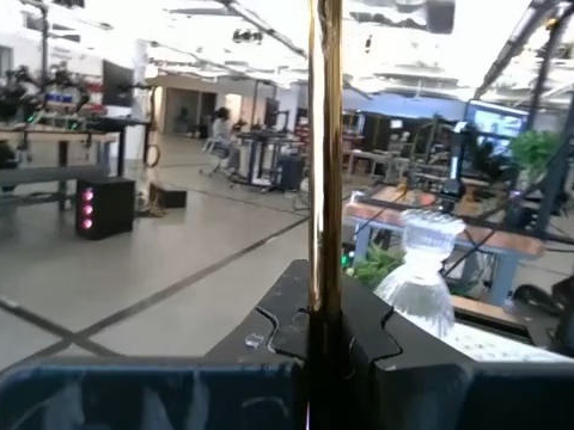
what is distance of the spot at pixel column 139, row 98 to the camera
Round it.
376 cm

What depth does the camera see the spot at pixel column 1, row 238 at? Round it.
273 cm

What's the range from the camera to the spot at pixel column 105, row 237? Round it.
306 cm

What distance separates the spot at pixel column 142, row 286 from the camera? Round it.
234 cm

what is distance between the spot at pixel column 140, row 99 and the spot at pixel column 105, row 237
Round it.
148 cm

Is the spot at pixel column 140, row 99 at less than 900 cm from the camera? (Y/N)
Y

